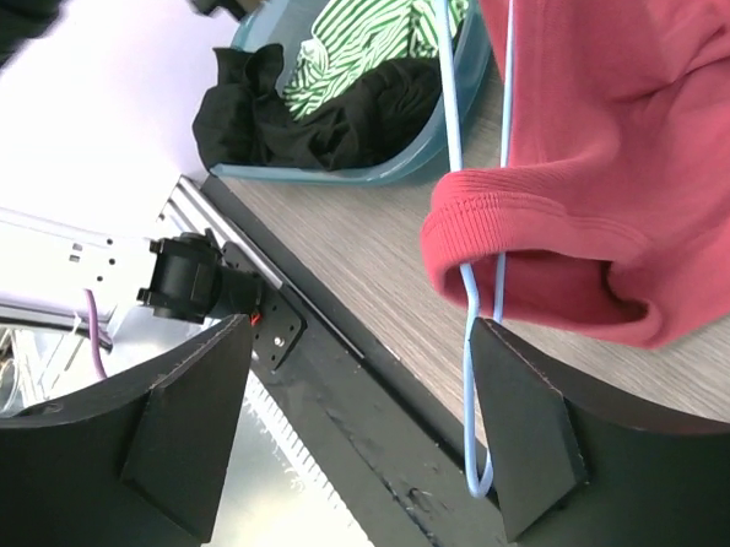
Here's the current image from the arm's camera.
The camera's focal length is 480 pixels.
Find the distance between the spot at pixel (307, 60) and the camera. Use mm. Tell me briefly. Close to 611 millimetres.
When you look at this picture and think about how far things are from the camera, which would you say is nearer, the spot at pixel (233, 388) or the spot at pixel (125, 74)? Answer in a sentence. I'd say the spot at pixel (233, 388).
Relative to the camera, is the spot at pixel (356, 233) nearer than the spot at pixel (149, 95)? yes
Depth of the spot at pixel (180, 513) from the viewer (mm)? Tell me briefly. Approximately 96 millimetres.
Is the spot at pixel (250, 195) less than 300 millimetres away from where the picture was taken? no
Find the distance between the spot at pixel (180, 513) and the spot at pixel (233, 388). Use mm. Answer in a sentence. They're about 39 millimetres apart.
